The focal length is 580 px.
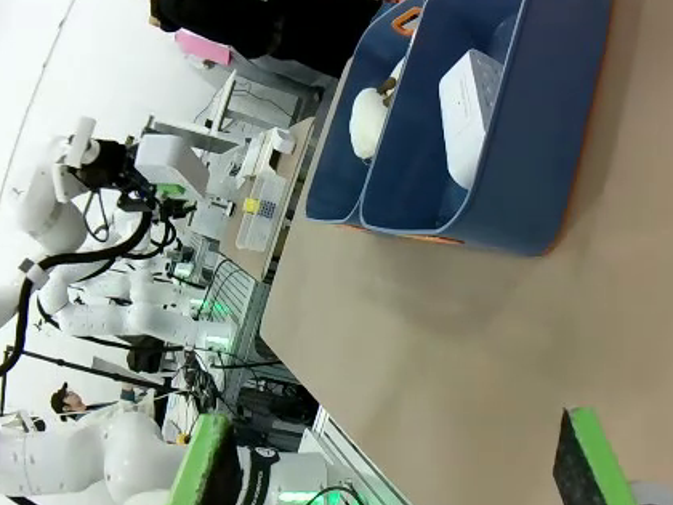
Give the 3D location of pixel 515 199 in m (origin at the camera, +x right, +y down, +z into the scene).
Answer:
(0.128, -0.039, 0.403)

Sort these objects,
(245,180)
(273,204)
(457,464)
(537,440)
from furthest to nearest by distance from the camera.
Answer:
1. (245,180)
2. (273,204)
3. (457,464)
4. (537,440)

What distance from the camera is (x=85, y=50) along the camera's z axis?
504.7cm

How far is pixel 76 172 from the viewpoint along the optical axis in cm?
83.2

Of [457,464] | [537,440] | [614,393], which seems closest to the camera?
[614,393]

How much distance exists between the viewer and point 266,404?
269.7 centimetres

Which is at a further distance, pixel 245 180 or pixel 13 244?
pixel 13 244

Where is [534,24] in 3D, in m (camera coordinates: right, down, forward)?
(0.145, -0.171, 0.394)

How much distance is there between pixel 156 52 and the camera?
5293 millimetres

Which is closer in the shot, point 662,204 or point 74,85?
point 662,204

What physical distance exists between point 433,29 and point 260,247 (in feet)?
5.248

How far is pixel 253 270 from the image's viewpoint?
2133mm

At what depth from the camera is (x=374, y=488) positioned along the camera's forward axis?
865 mm

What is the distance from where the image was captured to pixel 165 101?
5.340 metres

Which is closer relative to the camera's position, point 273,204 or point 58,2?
point 273,204

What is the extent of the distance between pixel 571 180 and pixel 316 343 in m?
0.507

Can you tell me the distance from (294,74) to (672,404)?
494.0 cm

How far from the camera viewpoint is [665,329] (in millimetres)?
312

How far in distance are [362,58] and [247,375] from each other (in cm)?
155.9

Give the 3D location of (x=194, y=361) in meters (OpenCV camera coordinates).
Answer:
(-0.580, 0.438, 2.293)

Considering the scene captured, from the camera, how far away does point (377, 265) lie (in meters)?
0.728

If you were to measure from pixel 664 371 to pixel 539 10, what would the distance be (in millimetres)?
273

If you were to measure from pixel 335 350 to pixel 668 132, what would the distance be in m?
0.527
